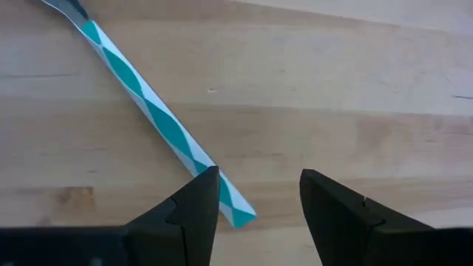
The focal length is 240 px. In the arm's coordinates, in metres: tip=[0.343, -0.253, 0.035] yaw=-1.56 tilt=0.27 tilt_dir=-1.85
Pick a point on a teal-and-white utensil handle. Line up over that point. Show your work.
Teal-and-white utensil handle: at (148, 100)
Where the gripper would land: (244, 149)
Offset right in the image ≈ -0.046 m
Offset up in the image ≈ 0.032 m
Image right, in the arm's axes = (cos(yaw), sin(yaw)) = (cos(-1.56), sin(-1.56)) = (0.011, -1.000)
Image up, in the arm's axes = (-sin(yaw), cos(yaw)) = (1.000, 0.011)
Move = offset right × image right + offset up × image up = -0.046 × (0.011, -1.000) + 0.032 × (1.000, 0.011) = (0.031, 0.046) m
New position = tip + move = (0.343, -0.253) + (0.031, 0.046) = (0.374, -0.207) m
Distance to move = √(0.031² + 0.046²) = 0.055 m
Lined up to begin with (within 0.02 m)? 0.055 ≥ 0.02, so no
